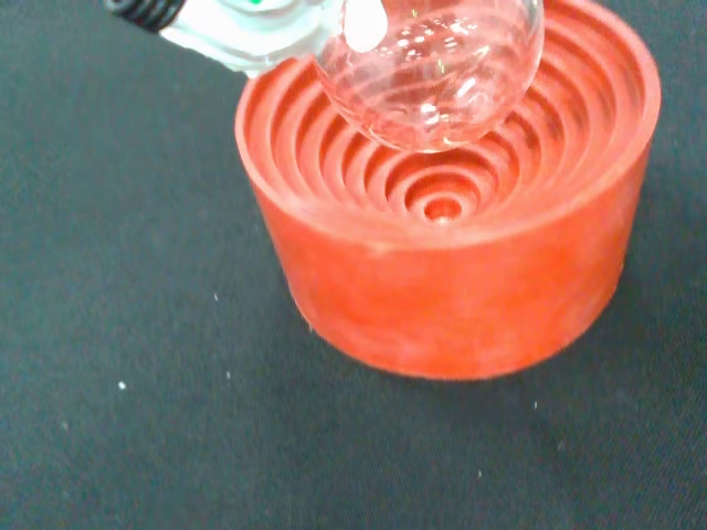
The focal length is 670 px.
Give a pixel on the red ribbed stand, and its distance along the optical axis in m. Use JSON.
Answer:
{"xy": [465, 255], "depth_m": 0.129}

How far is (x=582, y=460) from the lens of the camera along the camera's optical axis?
14.8cm

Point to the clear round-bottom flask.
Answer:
(430, 66)

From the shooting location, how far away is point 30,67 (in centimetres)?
28.3

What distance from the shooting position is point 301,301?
0.580 ft

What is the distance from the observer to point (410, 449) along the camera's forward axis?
15.5 centimetres

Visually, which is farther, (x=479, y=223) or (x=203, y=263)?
(x=203, y=263)

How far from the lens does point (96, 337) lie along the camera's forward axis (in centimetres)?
18.8

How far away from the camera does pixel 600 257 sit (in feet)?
0.487

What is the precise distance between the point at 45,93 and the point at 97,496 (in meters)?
0.176

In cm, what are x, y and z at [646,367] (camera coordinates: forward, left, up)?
(16.0, -6.8, -2.4)

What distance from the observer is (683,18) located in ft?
0.793

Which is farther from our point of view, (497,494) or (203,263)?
(203,263)

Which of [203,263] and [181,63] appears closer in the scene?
[203,263]

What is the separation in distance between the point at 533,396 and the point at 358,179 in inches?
2.66

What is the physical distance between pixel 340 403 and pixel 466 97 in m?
0.078

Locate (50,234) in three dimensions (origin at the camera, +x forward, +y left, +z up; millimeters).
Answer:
(217, 98, 10)

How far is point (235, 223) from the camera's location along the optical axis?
0.684 feet

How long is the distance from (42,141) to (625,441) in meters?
0.217
